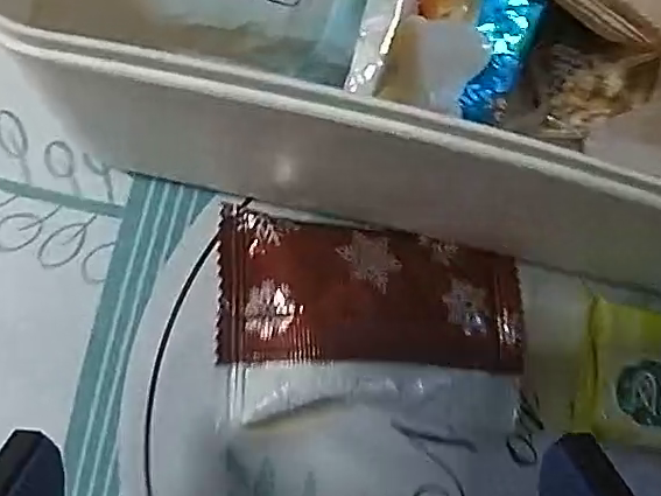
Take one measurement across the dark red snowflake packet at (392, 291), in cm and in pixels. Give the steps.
Real size ≈ 8.2 cm
Edge pixels: (219, 287), (520, 295)
Apparent size = √((520 - 219)² + (295 - 287)²) = 301 px
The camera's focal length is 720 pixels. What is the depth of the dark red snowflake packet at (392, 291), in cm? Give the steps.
Depth = focal length × real size / apparent size = 720 × 8.2 / 301 = 19.6 cm
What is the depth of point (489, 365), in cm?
19.0
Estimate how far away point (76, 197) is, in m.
0.187
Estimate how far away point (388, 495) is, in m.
0.188
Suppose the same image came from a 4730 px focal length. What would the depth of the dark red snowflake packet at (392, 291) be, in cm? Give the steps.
Depth = focal length × real size / apparent size = 4730 × 8.2 / 301 = 128.9 cm
